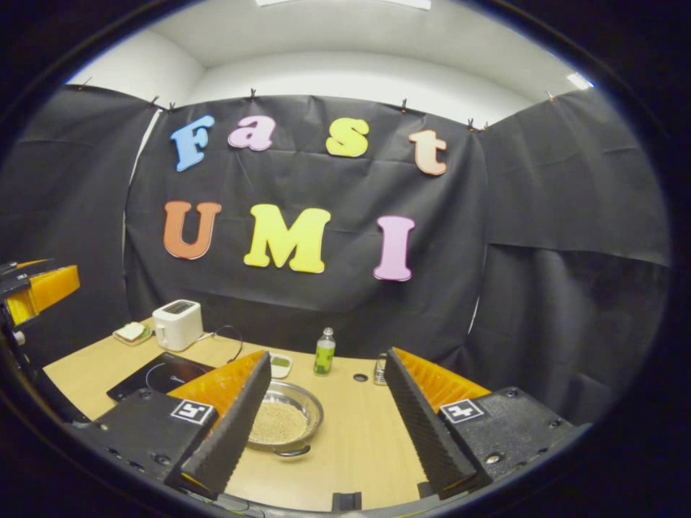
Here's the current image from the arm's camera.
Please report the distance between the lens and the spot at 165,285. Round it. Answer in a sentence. In camera coordinates, the spot at 165,285 has a depth of 87 centimeters.
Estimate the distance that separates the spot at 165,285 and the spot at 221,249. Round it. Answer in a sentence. The real-world distance between the spot at 165,285 and the spot at 221,249 is approximately 39 centimeters.
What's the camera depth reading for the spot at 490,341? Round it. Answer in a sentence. In camera coordinates, the spot at 490,341 has a depth of 82 centimeters.
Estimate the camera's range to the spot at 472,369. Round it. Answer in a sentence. The spot at 472,369 is at a depth of 86 centimeters.
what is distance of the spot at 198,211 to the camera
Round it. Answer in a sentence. From where the picture was taken, the spot at 198,211 is about 90 centimeters away.
